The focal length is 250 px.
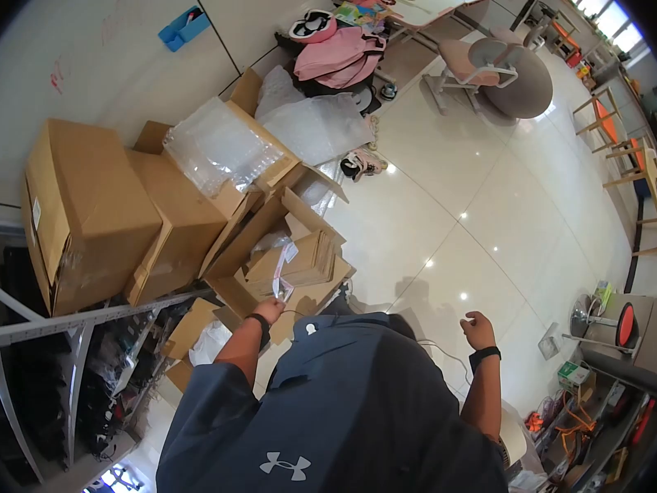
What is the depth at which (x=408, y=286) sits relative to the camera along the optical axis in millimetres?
1344

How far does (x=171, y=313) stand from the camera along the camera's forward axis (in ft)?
3.567

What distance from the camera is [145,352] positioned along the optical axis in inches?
44.91

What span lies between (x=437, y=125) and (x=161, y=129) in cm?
149.8

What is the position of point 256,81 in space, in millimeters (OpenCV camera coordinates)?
(-343, -815, 1013)

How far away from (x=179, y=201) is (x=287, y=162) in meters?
0.443

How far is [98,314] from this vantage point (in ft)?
2.051

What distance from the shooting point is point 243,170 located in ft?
2.809

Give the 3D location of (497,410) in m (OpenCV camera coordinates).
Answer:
(0.345, 0.322, 0.341)

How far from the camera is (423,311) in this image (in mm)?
1343

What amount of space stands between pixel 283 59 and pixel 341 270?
110.6 cm

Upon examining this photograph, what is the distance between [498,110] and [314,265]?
1.692 meters

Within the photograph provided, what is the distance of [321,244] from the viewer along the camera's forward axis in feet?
3.441

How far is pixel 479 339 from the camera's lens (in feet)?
1.590

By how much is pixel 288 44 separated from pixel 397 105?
0.757 metres

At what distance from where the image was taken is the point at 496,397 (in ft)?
1.183

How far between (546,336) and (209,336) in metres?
2.191

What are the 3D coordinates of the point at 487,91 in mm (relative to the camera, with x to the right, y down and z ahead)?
(1137, -1119, 1288)
